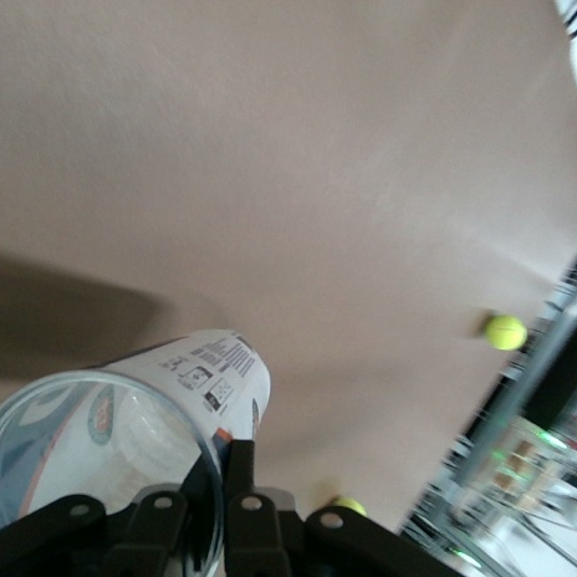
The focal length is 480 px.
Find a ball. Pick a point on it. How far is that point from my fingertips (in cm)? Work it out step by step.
Where the fingertips would meet: at (226, 486), depth ≈ 16.4 cm
Ball: at (505, 330), depth ≈ 88.5 cm
Ahead = object depth − fingertip depth = 88.5 − 16.4 = 72.1 cm
Right of the fingertips ≈ 47.0 cm
Down from the fingertips ≈ -1.4 cm
Total distance = √(ahead² + right² + down²) = √(72.1² + 47.0² + (-1.4)²) = 86.1 cm
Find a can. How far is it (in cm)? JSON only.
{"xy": [112, 429], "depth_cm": 20.6}
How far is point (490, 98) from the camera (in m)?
0.513
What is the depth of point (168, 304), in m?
0.347
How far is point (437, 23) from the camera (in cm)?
39.4
